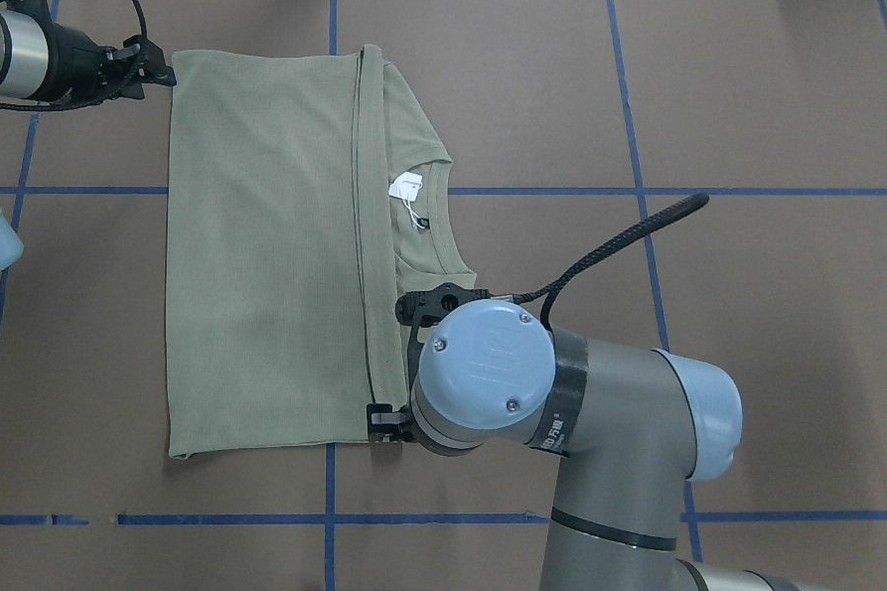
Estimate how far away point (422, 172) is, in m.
0.906
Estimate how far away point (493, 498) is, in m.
0.766
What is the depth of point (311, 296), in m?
0.839
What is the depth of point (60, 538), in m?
0.746
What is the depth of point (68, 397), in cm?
79.8
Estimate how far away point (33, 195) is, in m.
0.894
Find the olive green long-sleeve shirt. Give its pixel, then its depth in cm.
(279, 159), 90.2 cm
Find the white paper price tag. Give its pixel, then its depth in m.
(406, 187), 0.900 m
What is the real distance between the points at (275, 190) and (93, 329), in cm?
27.9
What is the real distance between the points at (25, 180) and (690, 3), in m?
0.967
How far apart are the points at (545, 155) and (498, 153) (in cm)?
6.4
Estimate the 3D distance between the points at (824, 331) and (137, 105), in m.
0.915
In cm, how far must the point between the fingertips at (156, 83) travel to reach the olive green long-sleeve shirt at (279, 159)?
18.0
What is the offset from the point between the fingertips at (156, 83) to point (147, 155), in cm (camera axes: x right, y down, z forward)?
-4.4, 6.3, 11.6
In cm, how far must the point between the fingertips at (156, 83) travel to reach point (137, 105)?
15.4
